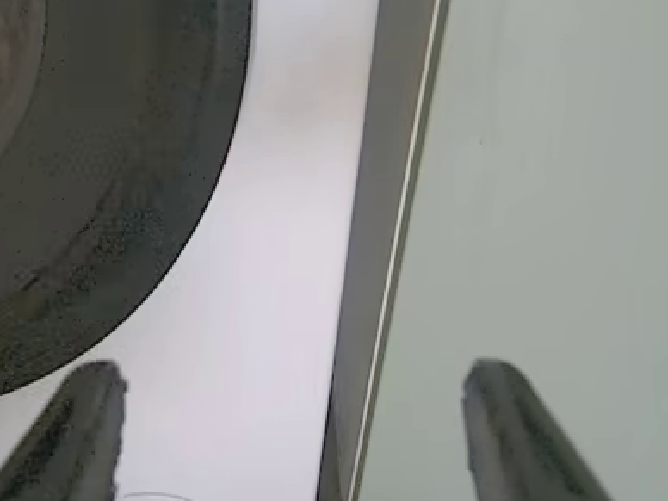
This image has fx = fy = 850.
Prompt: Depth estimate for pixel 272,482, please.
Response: 57.6 cm

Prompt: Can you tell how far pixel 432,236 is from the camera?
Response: 50.2 cm

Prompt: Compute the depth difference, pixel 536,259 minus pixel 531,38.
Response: 6.8 cm

